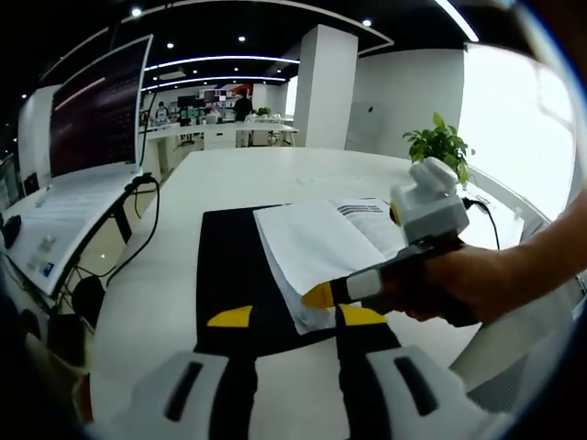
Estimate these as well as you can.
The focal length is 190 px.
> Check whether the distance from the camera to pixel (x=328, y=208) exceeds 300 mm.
yes
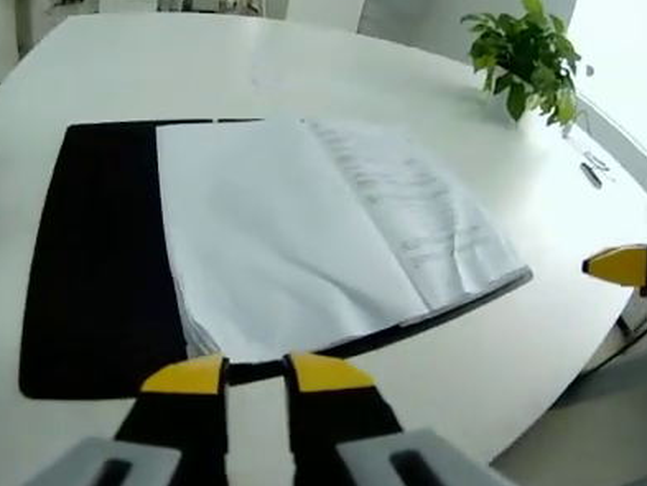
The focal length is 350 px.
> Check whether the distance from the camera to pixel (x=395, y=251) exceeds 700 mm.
no
